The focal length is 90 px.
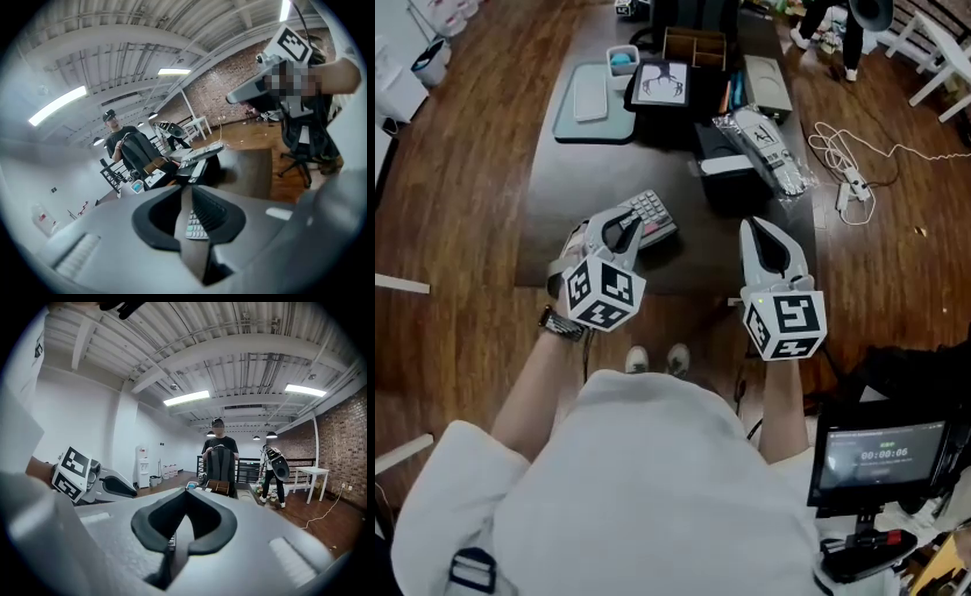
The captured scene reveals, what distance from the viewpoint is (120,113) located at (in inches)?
131.50

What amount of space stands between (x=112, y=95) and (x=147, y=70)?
49.48 inches

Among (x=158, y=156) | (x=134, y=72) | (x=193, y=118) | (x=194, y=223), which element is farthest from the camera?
(x=193, y=118)

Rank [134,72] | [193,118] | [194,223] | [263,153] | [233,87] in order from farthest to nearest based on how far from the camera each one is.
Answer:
1. [193,118]
2. [233,87]
3. [134,72]
4. [263,153]
5. [194,223]

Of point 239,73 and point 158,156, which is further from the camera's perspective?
point 239,73

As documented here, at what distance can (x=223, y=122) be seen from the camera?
347.4 centimetres

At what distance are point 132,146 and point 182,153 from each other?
0.47m

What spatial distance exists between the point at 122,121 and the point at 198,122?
4.42 metres

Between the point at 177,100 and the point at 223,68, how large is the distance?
2.55m

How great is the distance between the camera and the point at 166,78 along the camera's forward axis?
3.00 meters

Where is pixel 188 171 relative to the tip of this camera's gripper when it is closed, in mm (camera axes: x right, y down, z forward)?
(19, 96, 344)

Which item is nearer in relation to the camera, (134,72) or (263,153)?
(263,153)

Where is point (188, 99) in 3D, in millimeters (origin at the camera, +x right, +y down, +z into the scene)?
(182, -2187, 3874)

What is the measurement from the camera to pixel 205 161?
1.515ft

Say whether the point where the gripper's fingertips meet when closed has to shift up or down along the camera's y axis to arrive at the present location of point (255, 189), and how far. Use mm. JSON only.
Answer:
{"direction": "down", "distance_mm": 127}

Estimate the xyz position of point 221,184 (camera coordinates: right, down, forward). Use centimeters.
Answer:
(18.2, 19.7, 37.5)

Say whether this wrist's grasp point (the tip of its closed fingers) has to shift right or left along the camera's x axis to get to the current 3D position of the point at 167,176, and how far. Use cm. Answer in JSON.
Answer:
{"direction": "left", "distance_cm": 10.3}

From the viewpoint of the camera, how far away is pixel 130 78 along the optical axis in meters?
1.99

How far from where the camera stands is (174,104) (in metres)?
4.41

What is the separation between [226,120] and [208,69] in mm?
2139

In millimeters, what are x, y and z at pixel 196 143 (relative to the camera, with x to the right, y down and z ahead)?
(486, -46, 3357)

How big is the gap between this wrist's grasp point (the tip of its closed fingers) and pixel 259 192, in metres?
0.34

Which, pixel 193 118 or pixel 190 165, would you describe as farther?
pixel 193 118

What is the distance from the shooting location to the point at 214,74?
2.61 meters

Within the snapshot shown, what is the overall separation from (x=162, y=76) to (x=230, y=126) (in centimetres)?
310.1

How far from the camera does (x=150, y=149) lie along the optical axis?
0.82 m

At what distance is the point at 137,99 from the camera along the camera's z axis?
2962 millimetres
